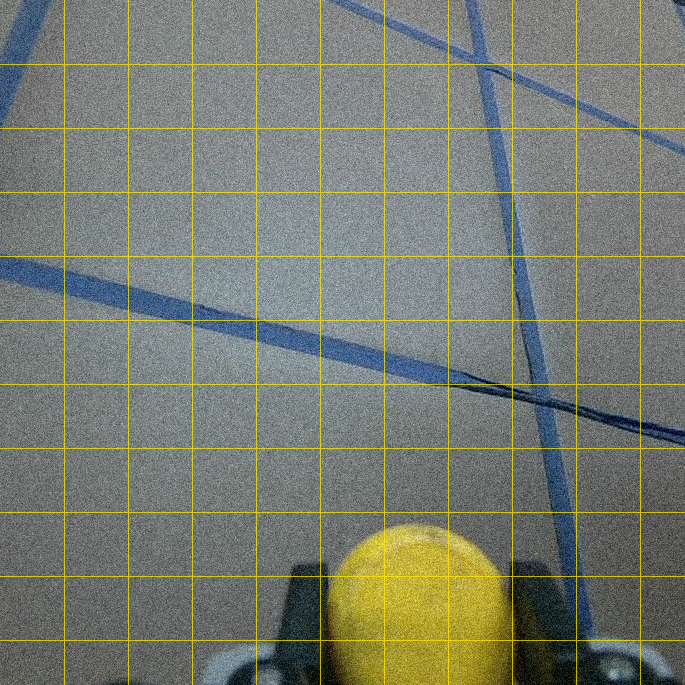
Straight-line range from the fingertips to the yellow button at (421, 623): 3 cm.
